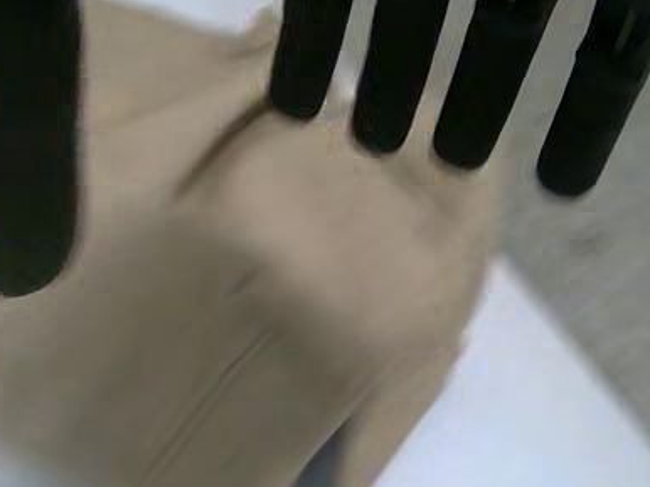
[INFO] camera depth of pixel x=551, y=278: 0.60 m
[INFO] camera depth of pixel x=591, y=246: 0.58 m
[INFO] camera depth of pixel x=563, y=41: 0.56 m
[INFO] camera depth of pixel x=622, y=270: 0.57 m
